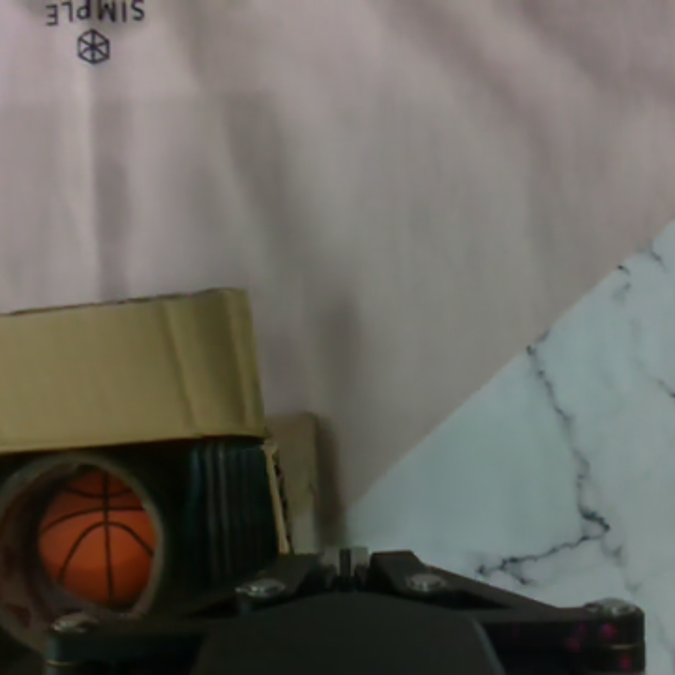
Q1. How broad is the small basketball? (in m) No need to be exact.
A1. 0.05

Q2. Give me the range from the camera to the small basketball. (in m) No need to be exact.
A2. 0.37

